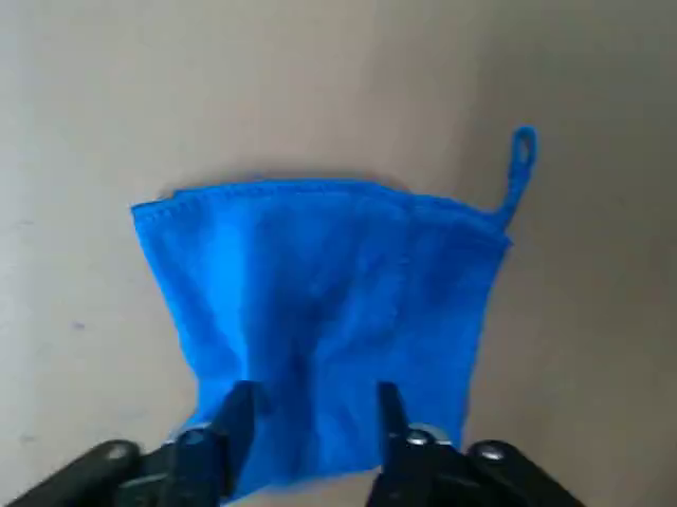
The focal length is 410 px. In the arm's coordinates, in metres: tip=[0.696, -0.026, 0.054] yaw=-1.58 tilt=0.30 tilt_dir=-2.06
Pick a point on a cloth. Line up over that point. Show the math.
Cloth: at (318, 289)
Where the gripper would land: (304, 363)
Gap right in the image: about 0.008 m
Gap up in the image: about 0.034 m
Image right, in the arm's axes = (cos(yaw), sin(yaw)) = (cos(-1.58), sin(-1.58)) = (-0.009, -1.000)
Image up, in the arm's axes = (-sin(yaw), cos(yaw)) = (1.000, -0.009)
Move = gap right * image right + gap up * image up = 0.008 * (-0.009, -1.000) + 0.034 * (1.000, -0.009) = (0.034, -0.008) m
New position = tip + move = (0.696, -0.026) + (0.034, -0.008) = (0.730, -0.034) m
Distance to move = sqrt(0.034^2 + (-0.008)^2) = 0.035 m
Lined up before the move (within 0.02 m)? 0.035 >= 0.02, so no
